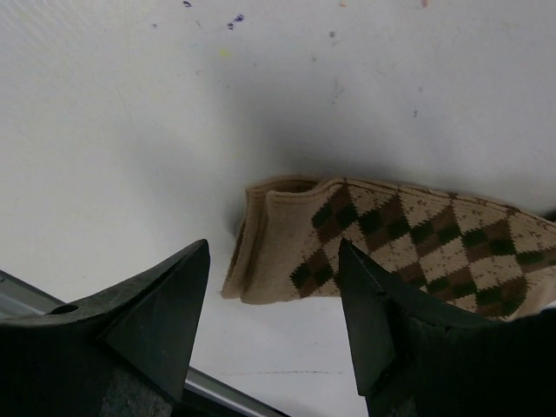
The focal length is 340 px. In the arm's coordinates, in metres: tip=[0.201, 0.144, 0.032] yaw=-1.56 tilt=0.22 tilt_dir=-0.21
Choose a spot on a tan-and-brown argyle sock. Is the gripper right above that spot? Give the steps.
Tan-and-brown argyle sock: pixel (479, 254)
Going straight down, the gripper lands at: (272, 249)
Error right in the picture: about 0.108 m
Error up in the picture: about -0.023 m
Picture right, in the arm's axes = (cos(yaw), sin(yaw)) = (cos(-1.56), sin(-1.56)) = (0.011, -1.000)
Picture up, in the arm's axes = (-sin(yaw), cos(yaw)) = (1.000, 0.011)
Move = error right * picture right + error up * picture up = 0.108 * (0.011, -1.000) + (-0.023) * (1.000, 0.011) = (-0.022, -0.108) m
Target = tip + move = (0.201, 0.144) + (-0.022, -0.108) = (0.179, 0.036) m
Distance to move = sqrt((-0.022)^2 + (-0.108)^2) = 0.110 m
Lined up (within 0.02 m)? 0.110 >= 0.02, so no
